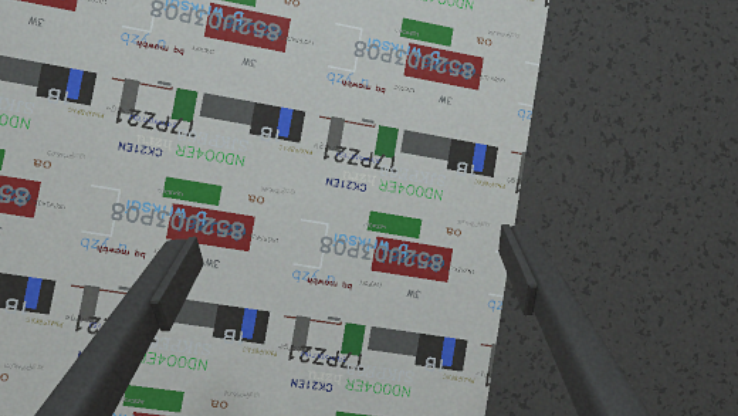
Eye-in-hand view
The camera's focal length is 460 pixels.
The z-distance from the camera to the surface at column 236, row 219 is 173 millimetres.
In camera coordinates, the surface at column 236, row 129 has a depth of 173 millimetres.
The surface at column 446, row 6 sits 176 millimetres from the camera.
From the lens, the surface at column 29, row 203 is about 170 millimetres away.
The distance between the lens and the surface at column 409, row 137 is 176 millimetres.
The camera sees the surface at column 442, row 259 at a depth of 177 millimetres.
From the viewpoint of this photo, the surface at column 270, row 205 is 174 millimetres away.
